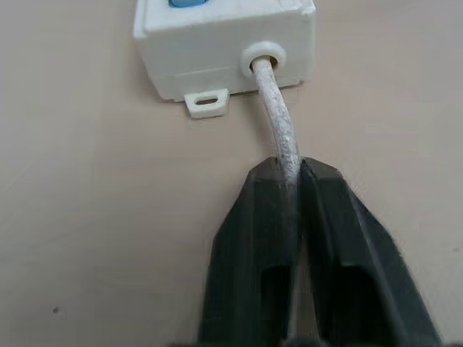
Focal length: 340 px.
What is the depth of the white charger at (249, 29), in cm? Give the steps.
Actual size ≈ 5.8 cm
Opposite edges: (134, 29), (314, 29)
Apparent size = 314 - 134 = 180 px
Distance = focal length · actual size / apparent size = 340 · 5.8 / 180 = 11.0 cm
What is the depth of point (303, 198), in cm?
8.4
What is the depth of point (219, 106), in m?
0.121
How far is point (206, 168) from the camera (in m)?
0.116
